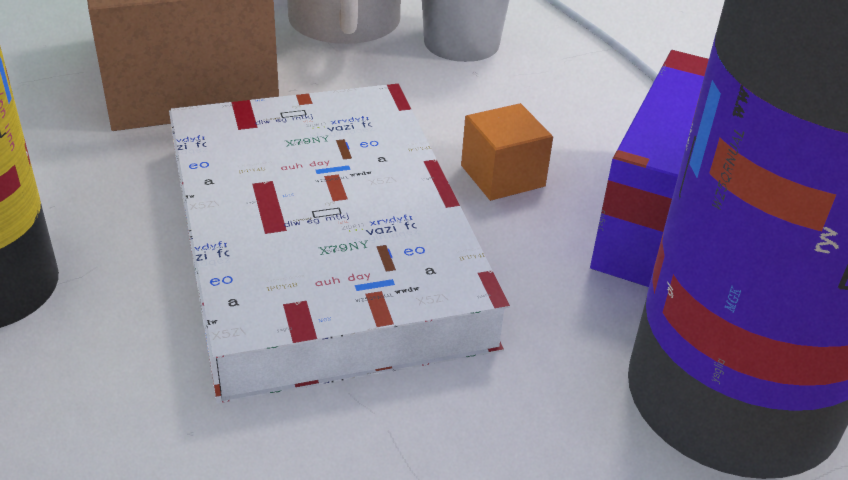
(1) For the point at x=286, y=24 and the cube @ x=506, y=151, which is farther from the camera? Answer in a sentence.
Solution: Depth comparison of the point at x=286, y=24 and the cube @ x=506, y=151: the farther is the point at x=286, y=24.
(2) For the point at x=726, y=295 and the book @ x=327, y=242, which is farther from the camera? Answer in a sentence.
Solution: Depth comparison of the point at x=726, y=295 and the book @ x=327, y=242: the farther is the book @ x=327, y=242.
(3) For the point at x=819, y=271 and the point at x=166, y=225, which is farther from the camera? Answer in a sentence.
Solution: Depth comparison of the point at x=819, y=271 and the point at x=166, y=225: the farther is the point at x=166, y=225.
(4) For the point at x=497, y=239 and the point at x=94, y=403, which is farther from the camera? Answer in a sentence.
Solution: Depth comparison of the point at x=497, y=239 and the point at x=94, y=403: the farther is the point at x=497, y=239.
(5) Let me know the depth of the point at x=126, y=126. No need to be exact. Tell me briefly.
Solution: The scene depth at the point at x=126, y=126 is 53 cm.
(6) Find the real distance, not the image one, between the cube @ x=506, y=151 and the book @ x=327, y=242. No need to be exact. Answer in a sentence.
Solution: Taking depth into account, the cube @ x=506, y=151 and the book @ x=327, y=242 are 11 cm apart.
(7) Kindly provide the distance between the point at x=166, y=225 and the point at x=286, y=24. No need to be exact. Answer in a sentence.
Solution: The Euclidean distance from the point at x=166, y=225 to the point at x=286, y=24 measures 21 cm.
